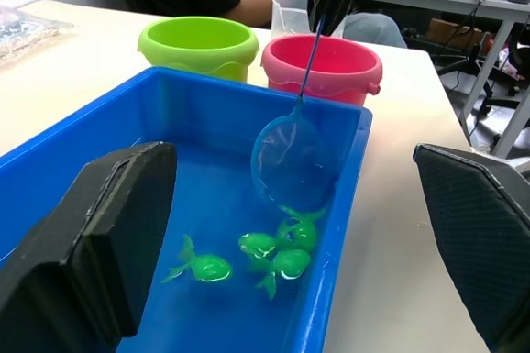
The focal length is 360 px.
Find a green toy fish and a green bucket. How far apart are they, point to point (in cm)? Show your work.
Green toy fish: at (298, 235), depth: about 23.3 cm
Green bucket: at (223, 49), depth: about 32.1 cm
Gap in the image plane: about 16.3 cm
Depth gap = 32.1 - 23.3 = 8.8 cm
Total distance = sqrt(gap in the image plane^2 + depth gap^2) = sqrt(16.3^2 + 8.8^2) = 18.5 cm
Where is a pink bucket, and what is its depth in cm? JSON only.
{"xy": [330, 83], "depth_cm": 28.7}
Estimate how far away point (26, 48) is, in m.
0.523
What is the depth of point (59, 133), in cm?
22.6
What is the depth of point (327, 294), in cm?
14.5
